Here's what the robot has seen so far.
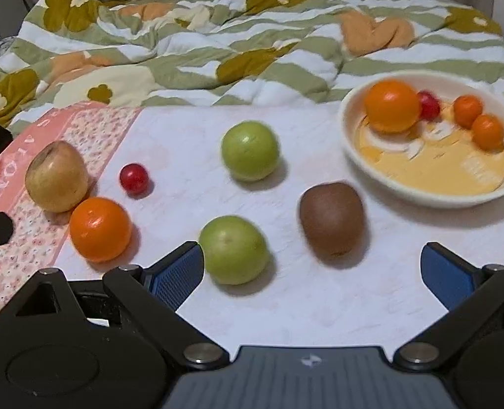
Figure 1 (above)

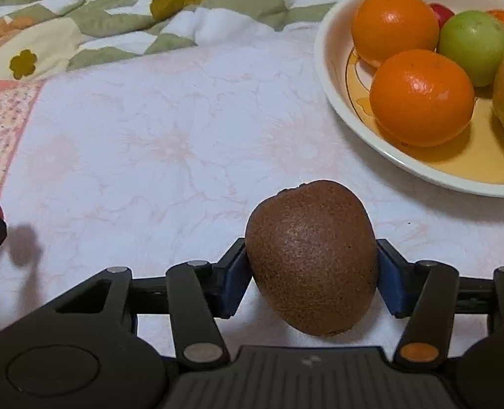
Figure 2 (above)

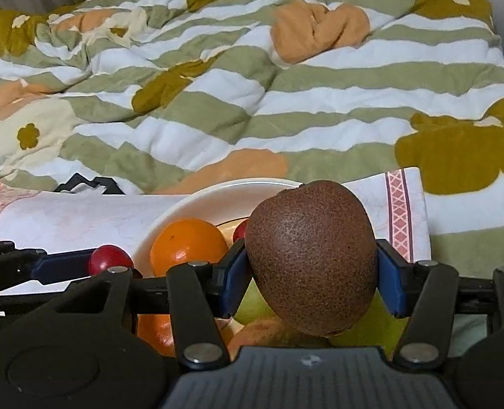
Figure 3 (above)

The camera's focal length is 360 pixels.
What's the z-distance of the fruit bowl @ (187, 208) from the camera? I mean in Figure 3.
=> The fruit bowl @ (187, 208) has a depth from the camera of 0.293 m.
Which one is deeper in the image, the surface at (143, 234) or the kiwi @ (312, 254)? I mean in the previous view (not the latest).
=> Out of the kiwi @ (312, 254) and the surface at (143, 234), the one further from the camera is the surface at (143, 234).
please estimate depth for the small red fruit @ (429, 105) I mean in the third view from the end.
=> From the lens, the small red fruit @ (429, 105) is about 0.349 m away.
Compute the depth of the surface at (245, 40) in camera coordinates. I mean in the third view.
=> The estimated depth of the surface at (245, 40) from the camera is 0.701 m.
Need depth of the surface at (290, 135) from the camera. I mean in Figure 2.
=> Seen from the camera, the surface at (290, 135) lies at a depth of 0.224 m.
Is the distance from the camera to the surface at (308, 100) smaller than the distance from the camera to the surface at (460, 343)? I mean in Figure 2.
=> No
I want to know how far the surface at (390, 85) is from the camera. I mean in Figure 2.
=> Seen from the camera, the surface at (390, 85) lies at a depth of 0.176 m.
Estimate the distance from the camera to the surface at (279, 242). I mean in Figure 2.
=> The surface at (279, 242) is at a depth of 0.124 m.
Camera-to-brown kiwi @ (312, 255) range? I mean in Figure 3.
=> Along the camera's viewing axis, the brown kiwi @ (312, 255) is 0.119 m out.
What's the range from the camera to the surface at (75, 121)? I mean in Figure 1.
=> Judging by eye, the surface at (75, 121) is 0.472 m from the camera.
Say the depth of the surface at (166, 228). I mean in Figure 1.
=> The depth of the surface at (166, 228) is 0.330 m.
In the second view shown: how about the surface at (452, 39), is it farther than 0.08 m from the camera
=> Yes
